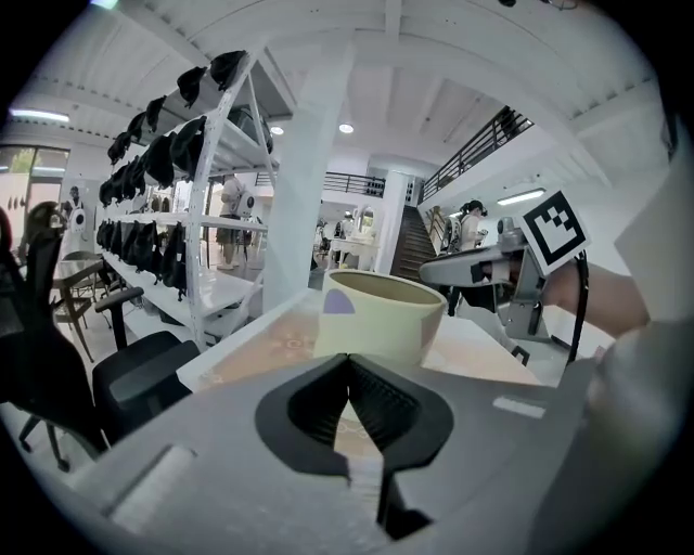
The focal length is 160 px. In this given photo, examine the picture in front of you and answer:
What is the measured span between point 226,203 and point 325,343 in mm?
2835

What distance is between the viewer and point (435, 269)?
0.590 feet

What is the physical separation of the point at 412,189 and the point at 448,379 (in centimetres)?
720.8

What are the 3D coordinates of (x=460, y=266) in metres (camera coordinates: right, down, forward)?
(0.125, -0.011, 0.157)

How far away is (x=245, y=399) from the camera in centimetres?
5.2

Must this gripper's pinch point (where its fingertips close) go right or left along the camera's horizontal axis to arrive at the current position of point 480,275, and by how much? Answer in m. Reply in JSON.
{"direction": "right", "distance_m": 0.137}

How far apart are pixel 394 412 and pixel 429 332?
12.7 centimetres

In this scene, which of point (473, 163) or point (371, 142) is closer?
point (473, 163)

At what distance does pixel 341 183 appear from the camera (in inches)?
233.60

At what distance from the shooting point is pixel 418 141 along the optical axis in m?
4.50

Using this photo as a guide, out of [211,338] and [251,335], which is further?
[211,338]

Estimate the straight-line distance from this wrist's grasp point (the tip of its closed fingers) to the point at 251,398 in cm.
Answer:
7.4

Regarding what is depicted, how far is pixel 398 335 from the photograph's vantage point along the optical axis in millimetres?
157

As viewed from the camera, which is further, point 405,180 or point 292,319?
point 405,180

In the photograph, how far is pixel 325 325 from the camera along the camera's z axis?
19.4 cm

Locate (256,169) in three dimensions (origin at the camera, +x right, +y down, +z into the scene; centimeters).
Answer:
(-61.3, -73.1, 92.4)

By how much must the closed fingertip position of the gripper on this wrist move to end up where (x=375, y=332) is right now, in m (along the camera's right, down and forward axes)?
(0.022, 0.003, 0.049)

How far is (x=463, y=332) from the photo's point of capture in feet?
1.72

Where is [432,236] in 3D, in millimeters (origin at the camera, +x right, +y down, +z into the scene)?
(2528, -1155, 4420)

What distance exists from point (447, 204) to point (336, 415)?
5462 millimetres

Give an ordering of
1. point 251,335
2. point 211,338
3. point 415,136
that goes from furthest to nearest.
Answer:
point 415,136, point 211,338, point 251,335

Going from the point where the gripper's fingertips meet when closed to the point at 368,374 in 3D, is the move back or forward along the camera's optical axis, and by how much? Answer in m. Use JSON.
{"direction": "back", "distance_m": 0.026}

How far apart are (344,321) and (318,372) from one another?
0.09 meters

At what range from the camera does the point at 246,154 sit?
2.421 feet

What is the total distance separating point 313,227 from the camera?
102.4cm

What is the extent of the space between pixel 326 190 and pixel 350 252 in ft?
13.66

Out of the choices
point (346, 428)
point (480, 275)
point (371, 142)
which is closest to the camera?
point (480, 275)
